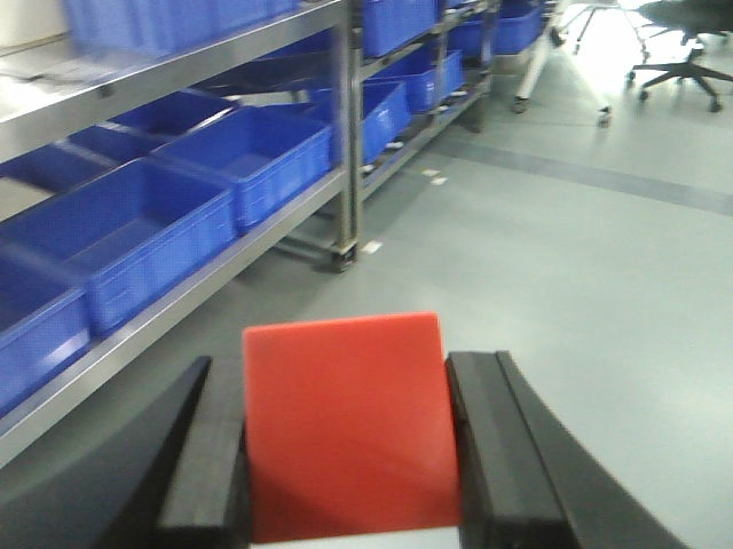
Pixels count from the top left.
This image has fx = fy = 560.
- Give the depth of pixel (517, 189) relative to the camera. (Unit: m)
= 2.399
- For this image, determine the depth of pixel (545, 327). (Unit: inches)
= 66.2
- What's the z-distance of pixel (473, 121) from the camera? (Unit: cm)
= 293.4
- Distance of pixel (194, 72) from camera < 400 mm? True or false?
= false
